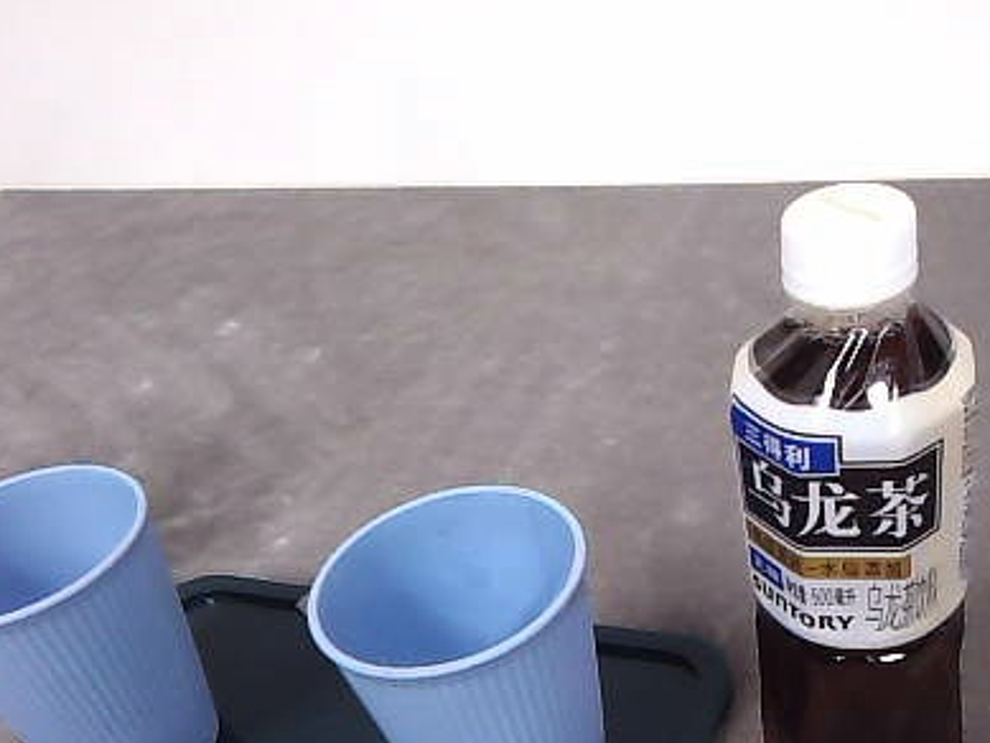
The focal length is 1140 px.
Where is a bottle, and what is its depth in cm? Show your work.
Pixel: (851, 413)
Edge pixels: (746, 520), (965, 520)
Apparent span = 965 − 746 = 219 px
Real span ≈ 5.5 cm
Depth = focal length × real span / apparent span = 1140 × 5.5 / 219 = 28.6 cm
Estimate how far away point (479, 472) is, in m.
0.562
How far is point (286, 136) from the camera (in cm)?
82.6
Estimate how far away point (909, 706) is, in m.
0.325
